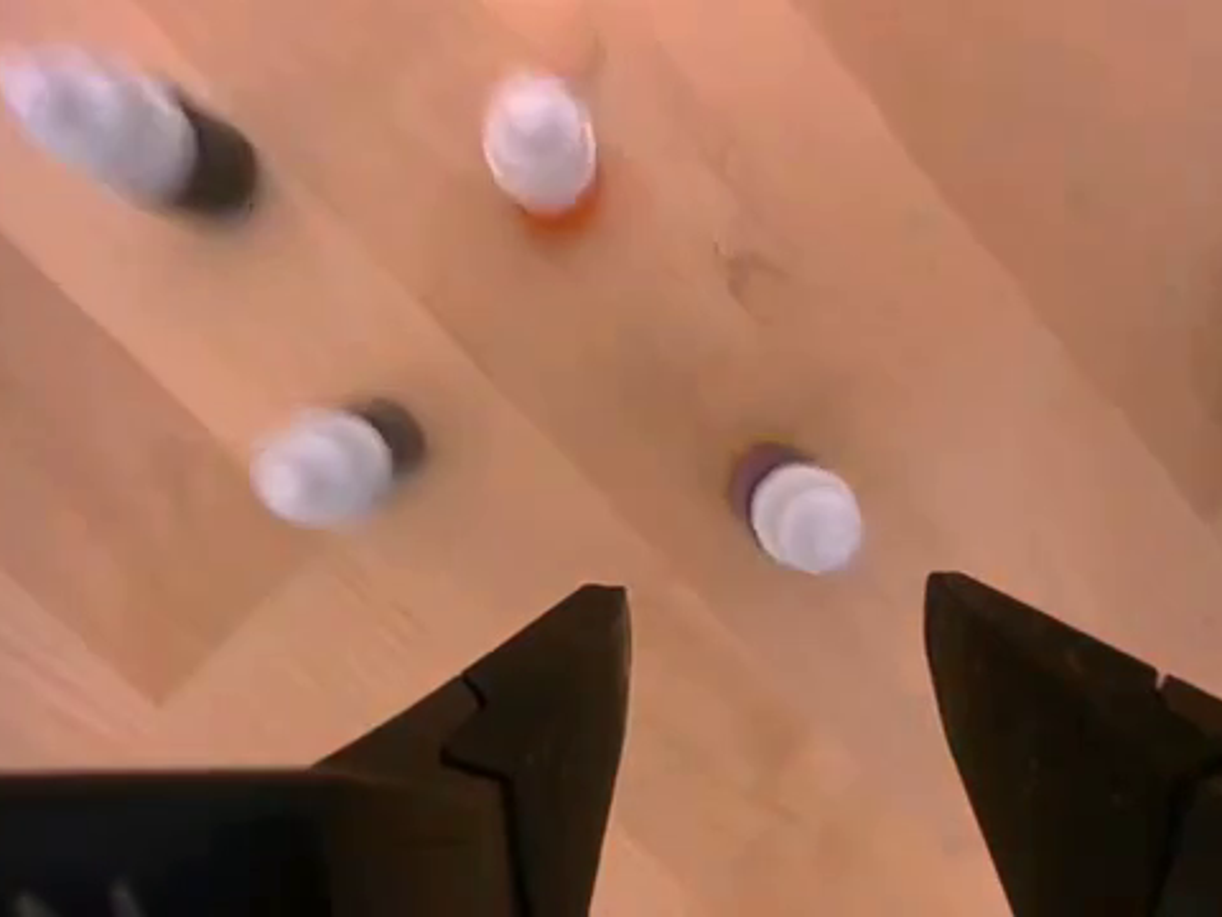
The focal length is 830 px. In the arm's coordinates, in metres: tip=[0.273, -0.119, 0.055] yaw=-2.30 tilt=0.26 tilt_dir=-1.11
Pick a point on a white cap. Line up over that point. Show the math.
White cap: pixel (803, 505)
Spot straight below the gripper: (720, 514)
Gap right in the picture ≈ 0.011 m
Gap up in the picture ≈ 0.007 m
Picture right, in the arm's axes = (cos(yaw), sin(yaw)) = (cos(-2.30), sin(-2.30)) = (-0.666, -0.746)
Picture up, in the arm's axes = (-sin(yaw), cos(yaw)) = (0.746, -0.666)
Move = gap right * picture right + gap up * picture up = 0.011 * (-0.666, -0.746) + 0.007 * (0.746, -0.666) = (-0.002, -0.013) m
Target = tip + move = (0.273, -0.119) + (-0.002, -0.013) = (0.271, -0.132) m
Distance to move = sqrt((-0.002)^2 + (-0.013)^2) = 0.013 m
Lined up before the move (within 0.02 m)? 0.013 < 0.02, so yes
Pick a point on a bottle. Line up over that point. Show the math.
Bottle: pixel (332, 462)
Spot straight below the gripper: (720, 514)
Gap right in the picture ≈ -0.066 m
Gap up in the picture ≈ 0.016 m
Picture right, in the arm's axes = (cos(yaw), sin(yaw)) = (cos(-2.30), sin(-2.30)) = (-0.666, -0.746)
Picture up, in the arm's axes = (-sin(yaw), cos(yaw)) = (0.746, -0.666)
Move = gap right * picture right + gap up * picture up = -0.066 * (-0.666, -0.746) + 0.016 * (0.746, -0.666) = (0.056, 0.039) m
Target = tip + move = (0.273, -0.119) + (0.056, 0.039) = (0.329, -0.080) m
Distance to move = sqrt(0.056^2 + 0.039^2) = 0.068 m
Lined up before the move (within 0.02 m)? 0.068 >= 0.02, so no
